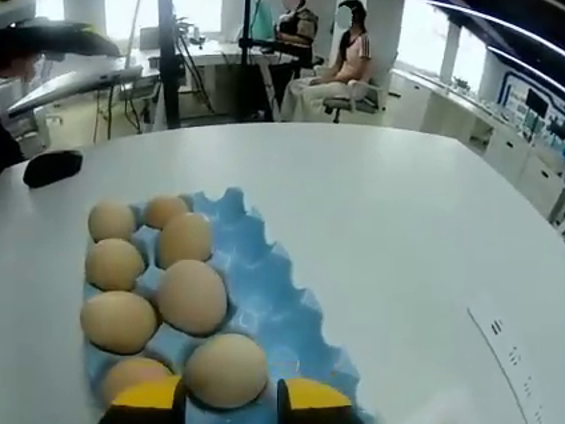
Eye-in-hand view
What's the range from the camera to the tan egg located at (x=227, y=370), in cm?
11.1 centimeters
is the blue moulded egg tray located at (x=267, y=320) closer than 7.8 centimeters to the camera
No
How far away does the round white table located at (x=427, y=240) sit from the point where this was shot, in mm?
306 millimeters
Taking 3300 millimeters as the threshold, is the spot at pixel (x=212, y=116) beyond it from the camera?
No
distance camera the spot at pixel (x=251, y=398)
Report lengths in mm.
112 millimeters
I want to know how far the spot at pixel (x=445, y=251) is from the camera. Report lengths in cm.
29.6 centimeters
